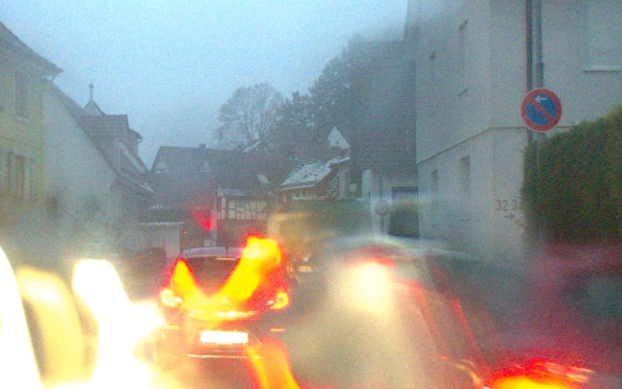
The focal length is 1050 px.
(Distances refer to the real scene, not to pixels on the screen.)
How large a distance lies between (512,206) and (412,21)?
8.92 m

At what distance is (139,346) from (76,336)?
5.85 ft

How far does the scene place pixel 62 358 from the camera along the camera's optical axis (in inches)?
502

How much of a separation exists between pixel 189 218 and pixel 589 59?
5296 cm

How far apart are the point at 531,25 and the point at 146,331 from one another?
11851 mm

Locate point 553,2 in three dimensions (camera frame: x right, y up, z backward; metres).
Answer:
(4.57, 3.47, -20.73)

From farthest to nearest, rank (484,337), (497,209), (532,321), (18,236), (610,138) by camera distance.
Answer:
(18,236), (497,209), (610,138), (484,337), (532,321)

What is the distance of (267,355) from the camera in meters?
11.5

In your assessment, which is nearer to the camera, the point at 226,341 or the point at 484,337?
the point at 484,337

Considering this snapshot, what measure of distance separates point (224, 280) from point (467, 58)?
1269 cm

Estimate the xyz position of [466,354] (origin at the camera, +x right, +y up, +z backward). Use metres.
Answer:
(1.00, -0.98, -6.87)

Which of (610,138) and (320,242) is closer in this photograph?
(610,138)

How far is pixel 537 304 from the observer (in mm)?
6109

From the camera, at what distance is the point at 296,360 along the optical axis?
11490 millimetres

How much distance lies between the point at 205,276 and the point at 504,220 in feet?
33.0

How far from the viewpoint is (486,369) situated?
6.14 meters

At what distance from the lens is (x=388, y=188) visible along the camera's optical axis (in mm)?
38992

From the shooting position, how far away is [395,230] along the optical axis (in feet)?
128

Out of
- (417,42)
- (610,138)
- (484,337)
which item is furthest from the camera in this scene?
(417,42)

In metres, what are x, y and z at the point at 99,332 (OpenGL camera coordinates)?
(-2.71, -1.69, -13.22)

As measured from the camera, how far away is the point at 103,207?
5523 cm

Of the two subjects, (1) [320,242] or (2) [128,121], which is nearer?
(1) [320,242]

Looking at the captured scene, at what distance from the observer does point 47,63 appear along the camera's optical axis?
3694 cm
